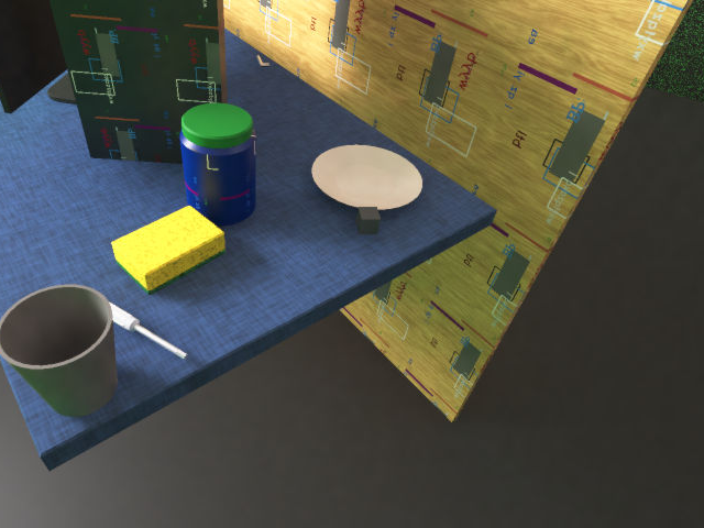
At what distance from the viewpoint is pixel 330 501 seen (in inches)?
48.65

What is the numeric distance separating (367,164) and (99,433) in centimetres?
49.8

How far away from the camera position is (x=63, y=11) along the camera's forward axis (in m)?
0.543

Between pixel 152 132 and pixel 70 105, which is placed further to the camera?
pixel 70 105

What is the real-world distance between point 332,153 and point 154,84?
0.257 m

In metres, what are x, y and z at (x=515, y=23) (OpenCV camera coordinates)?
(0.271, -0.400, 0.857)

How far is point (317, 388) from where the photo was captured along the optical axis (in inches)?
57.26

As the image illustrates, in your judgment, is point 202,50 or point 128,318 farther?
point 202,50

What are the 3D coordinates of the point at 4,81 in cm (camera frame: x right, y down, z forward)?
(-40.3, -21.2, 56.0)

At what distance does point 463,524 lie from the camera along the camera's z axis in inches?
49.08

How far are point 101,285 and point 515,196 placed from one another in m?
0.762

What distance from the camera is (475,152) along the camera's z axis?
3.342 ft

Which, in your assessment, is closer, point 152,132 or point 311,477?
point 152,132

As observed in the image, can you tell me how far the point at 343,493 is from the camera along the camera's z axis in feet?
4.114

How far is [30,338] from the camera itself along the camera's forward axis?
15.60 inches

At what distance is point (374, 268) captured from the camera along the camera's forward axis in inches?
23.38

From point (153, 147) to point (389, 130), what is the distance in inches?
25.08
